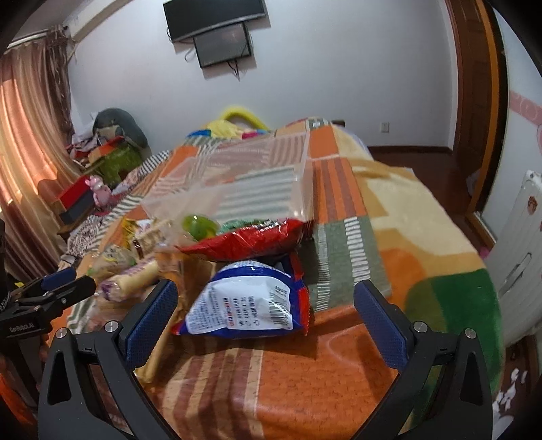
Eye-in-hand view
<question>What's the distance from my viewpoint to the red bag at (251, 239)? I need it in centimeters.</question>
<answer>Around 16.5cm.</answer>
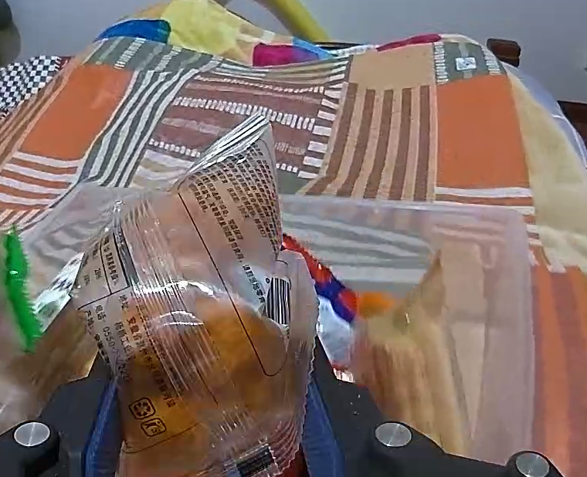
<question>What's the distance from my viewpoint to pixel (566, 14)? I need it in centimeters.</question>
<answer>Around 128.5cm.</answer>
